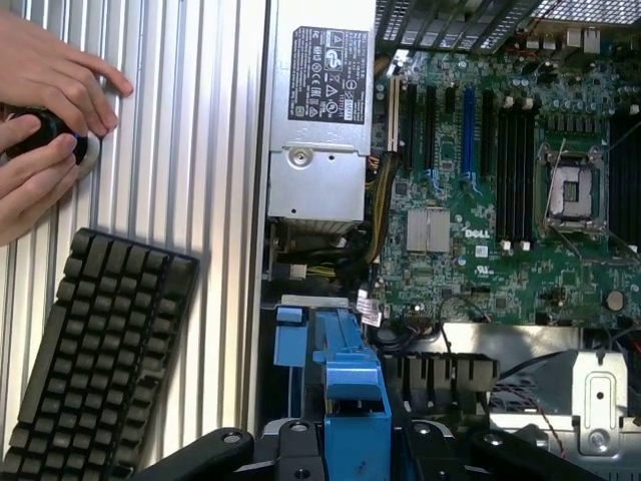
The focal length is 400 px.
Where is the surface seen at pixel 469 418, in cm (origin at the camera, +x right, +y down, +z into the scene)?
(12.2, 14.1, 31.9)

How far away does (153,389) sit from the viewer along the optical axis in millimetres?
377

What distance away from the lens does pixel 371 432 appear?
0.347 feet

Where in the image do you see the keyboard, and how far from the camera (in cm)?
(94, 371), 37.6 cm

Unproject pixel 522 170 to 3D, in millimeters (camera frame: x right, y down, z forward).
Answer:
(211, -77, 408)

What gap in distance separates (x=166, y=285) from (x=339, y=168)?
22.3 centimetres

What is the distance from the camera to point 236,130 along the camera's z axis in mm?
425

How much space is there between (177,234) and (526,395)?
38.0 cm

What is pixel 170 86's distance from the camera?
423 millimetres

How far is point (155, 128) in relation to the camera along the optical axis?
421 mm

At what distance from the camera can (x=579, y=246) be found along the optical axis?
41.0cm

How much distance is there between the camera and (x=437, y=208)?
39.7cm

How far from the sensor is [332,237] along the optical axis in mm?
403

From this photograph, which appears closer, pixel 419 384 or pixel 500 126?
pixel 419 384

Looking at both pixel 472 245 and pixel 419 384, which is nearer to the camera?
pixel 419 384

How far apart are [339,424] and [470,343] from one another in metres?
0.351

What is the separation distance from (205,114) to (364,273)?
24.4 cm

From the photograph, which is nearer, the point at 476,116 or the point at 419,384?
the point at 419,384
